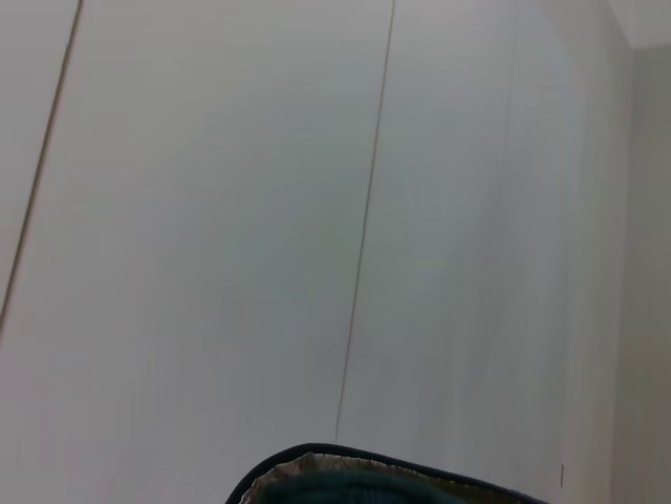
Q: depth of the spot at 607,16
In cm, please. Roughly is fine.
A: 149 cm
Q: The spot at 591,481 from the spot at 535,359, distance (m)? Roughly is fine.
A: 0.39 m
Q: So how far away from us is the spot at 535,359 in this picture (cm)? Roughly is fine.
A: 109 cm
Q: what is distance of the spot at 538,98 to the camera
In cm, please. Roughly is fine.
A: 114 cm
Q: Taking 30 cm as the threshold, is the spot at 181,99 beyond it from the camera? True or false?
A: true
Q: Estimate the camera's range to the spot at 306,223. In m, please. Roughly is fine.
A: 0.64 m
